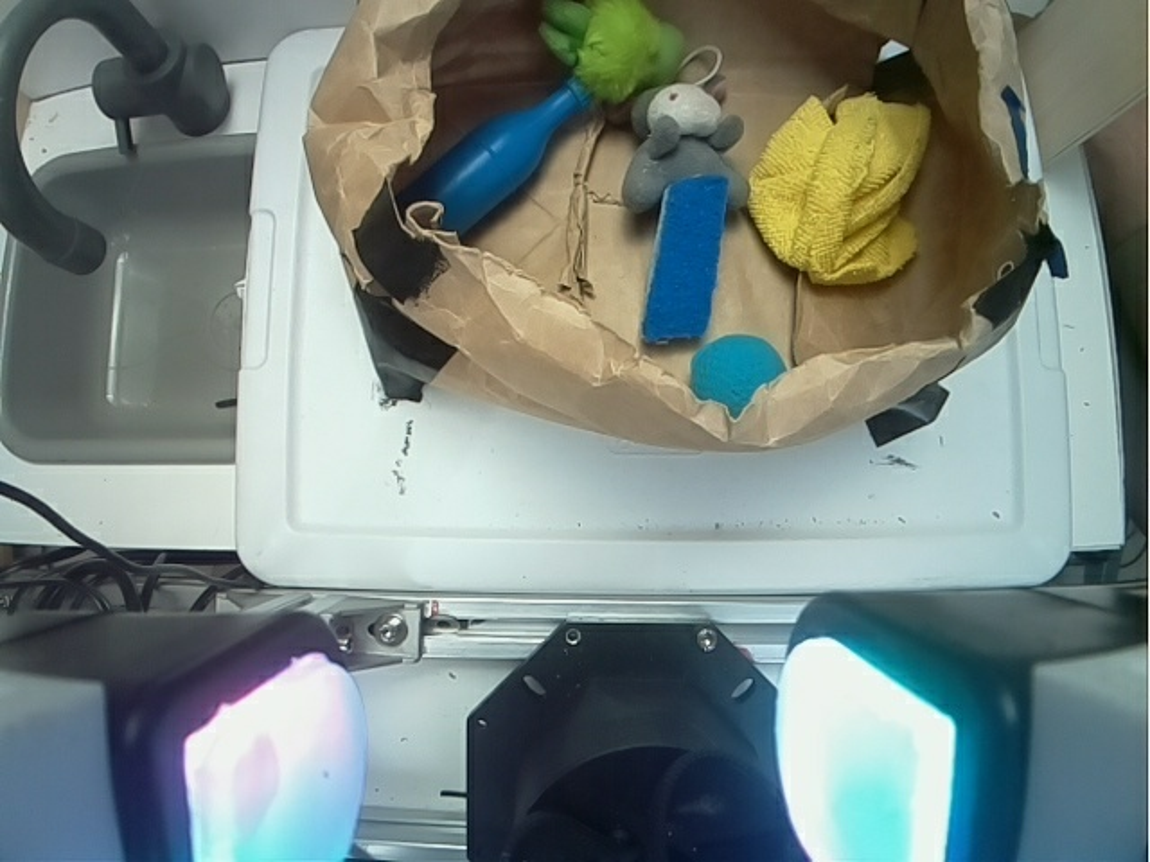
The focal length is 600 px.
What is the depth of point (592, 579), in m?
0.28
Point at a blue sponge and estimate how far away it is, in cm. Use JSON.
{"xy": [692, 219], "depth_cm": 24.6}
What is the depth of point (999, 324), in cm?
15.4
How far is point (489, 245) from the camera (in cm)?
28.5
